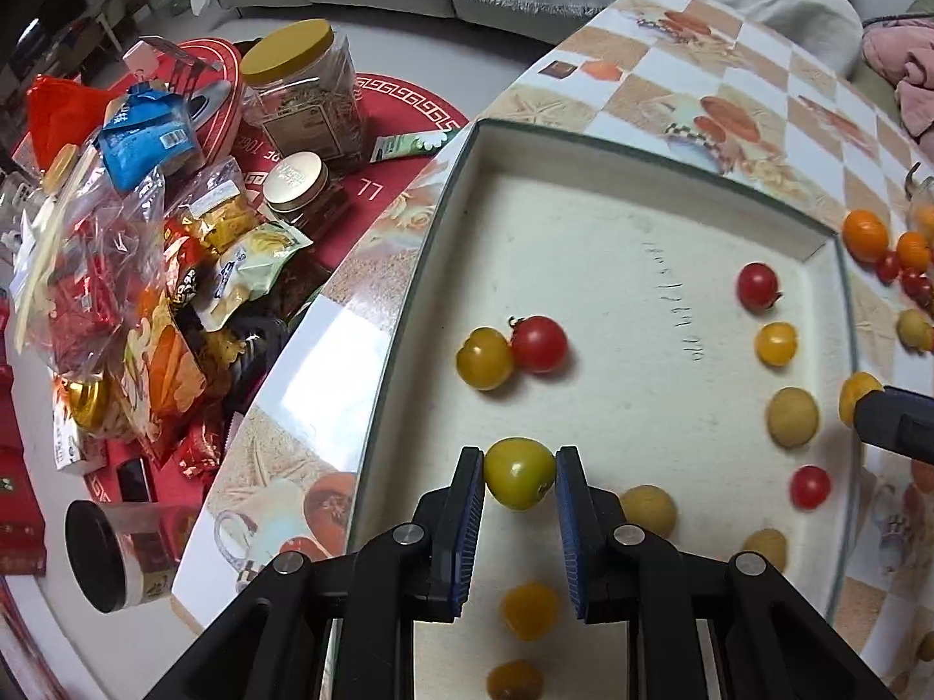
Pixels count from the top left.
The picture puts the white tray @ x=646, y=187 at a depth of 18.5 cm.
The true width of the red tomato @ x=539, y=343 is 2.3 cm.
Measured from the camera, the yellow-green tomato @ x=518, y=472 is 11.1 cm away.
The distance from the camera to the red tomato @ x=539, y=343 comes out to 15.0 cm.
